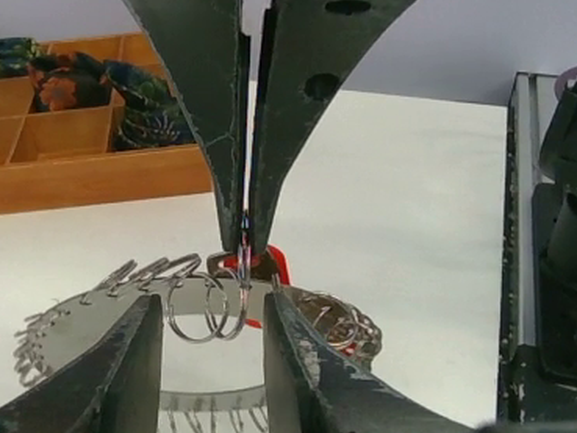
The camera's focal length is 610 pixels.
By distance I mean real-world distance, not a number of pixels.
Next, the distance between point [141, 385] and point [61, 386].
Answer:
1.3 cm
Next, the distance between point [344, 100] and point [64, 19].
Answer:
40.1 cm
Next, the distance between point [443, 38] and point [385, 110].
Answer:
11.6 cm
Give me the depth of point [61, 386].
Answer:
8.7 cm
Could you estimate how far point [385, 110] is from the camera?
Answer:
65.0 cm
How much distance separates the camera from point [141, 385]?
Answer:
9.4 cm
